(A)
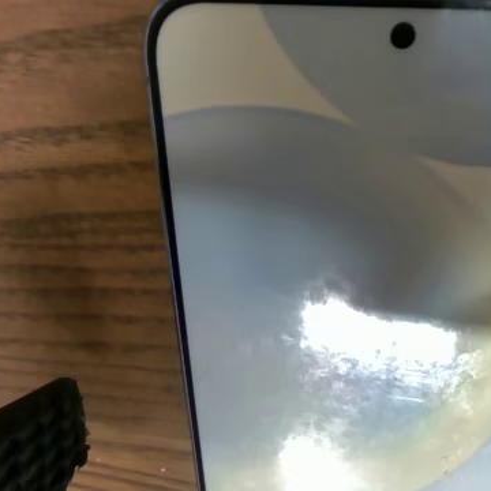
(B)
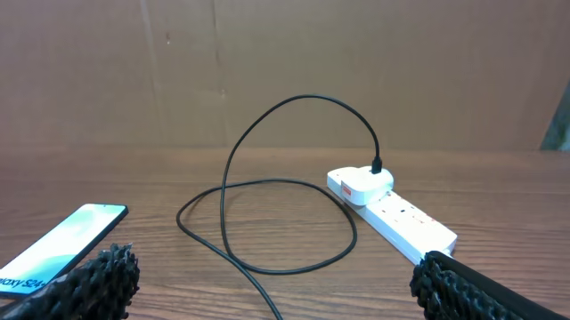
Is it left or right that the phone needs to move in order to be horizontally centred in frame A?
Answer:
left
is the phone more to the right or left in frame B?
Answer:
left
